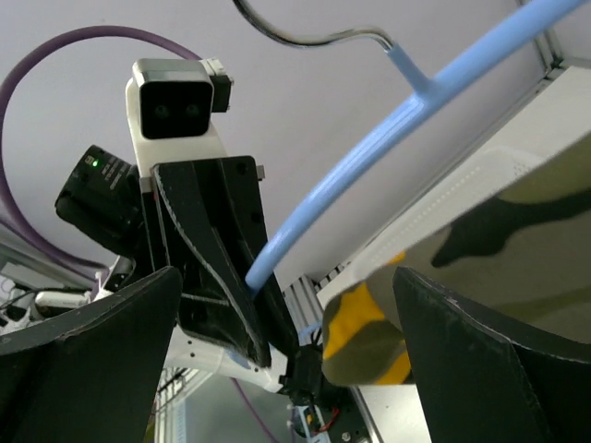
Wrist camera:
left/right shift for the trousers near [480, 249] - Right 103 millimeters
